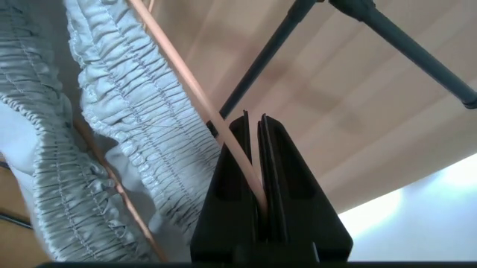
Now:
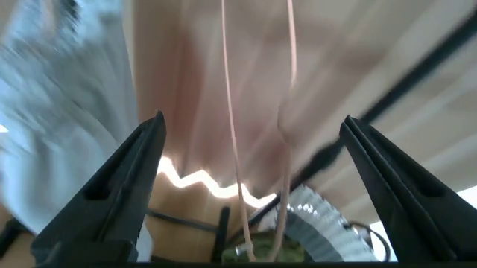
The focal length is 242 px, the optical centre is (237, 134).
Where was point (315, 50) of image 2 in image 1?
[243, 55]
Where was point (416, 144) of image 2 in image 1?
[327, 159]
